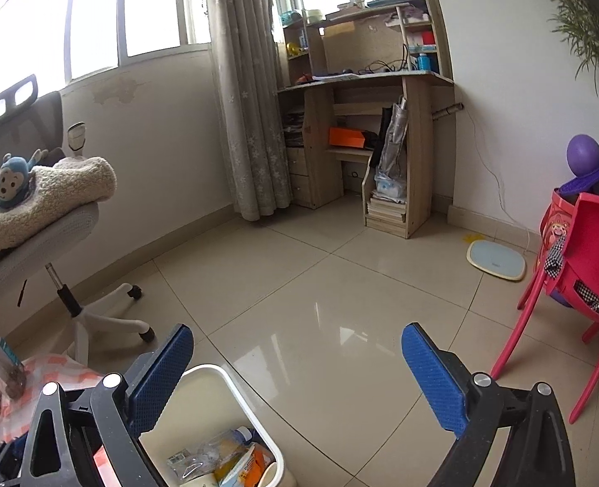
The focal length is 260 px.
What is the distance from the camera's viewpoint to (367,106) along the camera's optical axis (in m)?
1.194

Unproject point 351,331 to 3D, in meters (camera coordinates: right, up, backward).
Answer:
(0.149, -0.253, -0.700)

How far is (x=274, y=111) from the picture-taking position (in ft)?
3.978

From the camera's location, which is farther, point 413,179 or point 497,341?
point 413,179

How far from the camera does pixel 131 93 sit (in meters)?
0.923

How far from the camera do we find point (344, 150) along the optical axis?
4.359ft

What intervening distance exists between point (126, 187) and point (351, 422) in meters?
1.351

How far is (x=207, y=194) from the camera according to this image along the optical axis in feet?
4.580

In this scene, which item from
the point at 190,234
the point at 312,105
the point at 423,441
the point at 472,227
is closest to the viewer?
the point at 423,441

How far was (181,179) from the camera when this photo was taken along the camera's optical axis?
1266mm

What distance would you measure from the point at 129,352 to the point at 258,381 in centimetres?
48.9

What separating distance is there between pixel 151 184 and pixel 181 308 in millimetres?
704

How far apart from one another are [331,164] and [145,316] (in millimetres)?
1264

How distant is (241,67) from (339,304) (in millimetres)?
1133

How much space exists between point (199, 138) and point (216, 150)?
0.422ft

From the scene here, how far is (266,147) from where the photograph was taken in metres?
1.262

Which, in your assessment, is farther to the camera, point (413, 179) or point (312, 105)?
point (312, 105)

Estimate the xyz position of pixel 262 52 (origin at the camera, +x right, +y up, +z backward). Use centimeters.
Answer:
(-18.5, 98.0, -104.2)

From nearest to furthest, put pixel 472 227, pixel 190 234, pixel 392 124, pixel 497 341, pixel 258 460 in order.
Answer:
pixel 258 460 → pixel 497 341 → pixel 392 124 → pixel 472 227 → pixel 190 234

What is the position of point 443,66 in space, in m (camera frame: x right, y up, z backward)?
(0.634, 0.797, -0.805)

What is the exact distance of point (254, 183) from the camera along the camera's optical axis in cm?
128.8

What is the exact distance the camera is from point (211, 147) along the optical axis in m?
1.326
